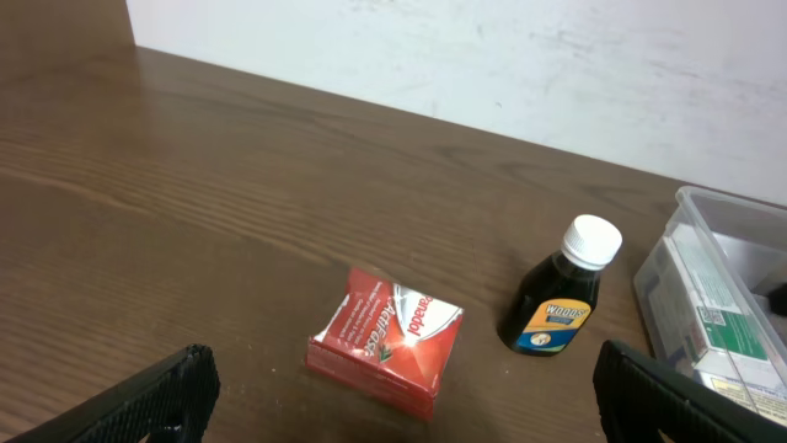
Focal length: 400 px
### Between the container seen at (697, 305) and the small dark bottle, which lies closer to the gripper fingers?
the small dark bottle

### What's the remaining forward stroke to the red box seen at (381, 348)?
11.3 centimeters

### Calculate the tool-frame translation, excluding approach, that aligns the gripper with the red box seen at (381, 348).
0.8 centimeters left / 10.3 centimeters down

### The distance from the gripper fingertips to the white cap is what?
18.1 centimeters

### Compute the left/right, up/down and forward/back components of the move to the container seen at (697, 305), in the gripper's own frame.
21.6 centimeters right / 10.5 centimeters down / 15.7 centimeters forward

